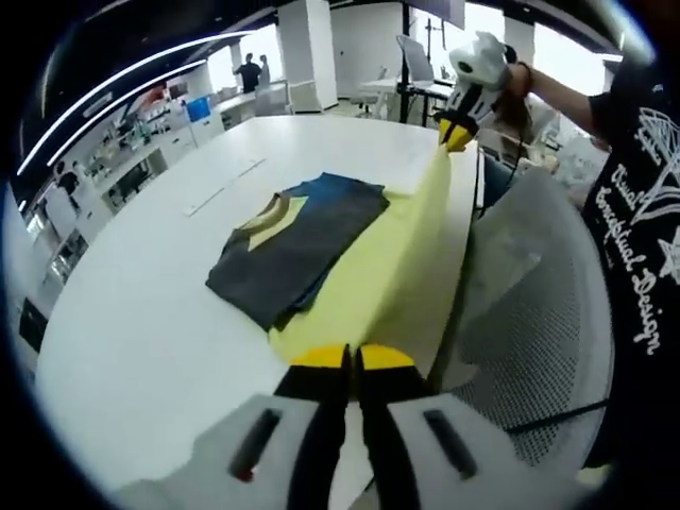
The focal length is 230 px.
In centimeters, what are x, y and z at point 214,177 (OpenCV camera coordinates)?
(-42.0, -22.3, 57.5)

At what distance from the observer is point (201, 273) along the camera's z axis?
1.085 feet

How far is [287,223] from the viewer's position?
390mm

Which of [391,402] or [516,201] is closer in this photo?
[391,402]

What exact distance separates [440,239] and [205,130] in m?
2.602

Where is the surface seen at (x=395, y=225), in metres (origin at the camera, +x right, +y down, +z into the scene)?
(0.076, -0.040, 0.364)

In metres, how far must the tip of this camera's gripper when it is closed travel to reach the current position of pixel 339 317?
0.139

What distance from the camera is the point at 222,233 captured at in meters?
0.396

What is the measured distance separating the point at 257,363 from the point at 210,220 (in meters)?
0.349

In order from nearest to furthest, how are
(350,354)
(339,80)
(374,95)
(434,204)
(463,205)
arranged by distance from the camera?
(350,354), (434,204), (463,205), (374,95), (339,80)

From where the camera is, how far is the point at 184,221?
443 mm

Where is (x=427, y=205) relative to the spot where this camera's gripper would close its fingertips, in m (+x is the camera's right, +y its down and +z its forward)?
(0.073, -0.091, 0.069)

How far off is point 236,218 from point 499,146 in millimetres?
1844

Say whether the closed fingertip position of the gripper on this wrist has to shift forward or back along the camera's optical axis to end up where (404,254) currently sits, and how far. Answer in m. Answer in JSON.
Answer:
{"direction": "forward", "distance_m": 0.031}

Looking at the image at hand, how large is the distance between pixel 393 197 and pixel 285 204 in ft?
0.703

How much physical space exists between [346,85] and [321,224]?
5.433 metres

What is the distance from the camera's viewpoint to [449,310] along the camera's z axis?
0.869 ft

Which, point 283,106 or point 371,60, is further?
point 371,60

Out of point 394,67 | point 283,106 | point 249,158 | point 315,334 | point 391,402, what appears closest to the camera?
point 391,402

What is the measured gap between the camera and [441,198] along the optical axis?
0.206 m

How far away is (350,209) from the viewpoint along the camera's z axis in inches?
15.73

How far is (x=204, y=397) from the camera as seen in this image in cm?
19.4

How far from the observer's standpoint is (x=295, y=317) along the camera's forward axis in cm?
27.0

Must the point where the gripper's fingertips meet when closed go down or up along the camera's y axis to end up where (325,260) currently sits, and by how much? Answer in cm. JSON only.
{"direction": "up", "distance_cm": 3.5}

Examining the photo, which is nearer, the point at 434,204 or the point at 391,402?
the point at 391,402

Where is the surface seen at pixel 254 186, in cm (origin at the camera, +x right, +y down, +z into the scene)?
(-23.7, -15.8, 50.6)

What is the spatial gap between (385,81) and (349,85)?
2.865 metres
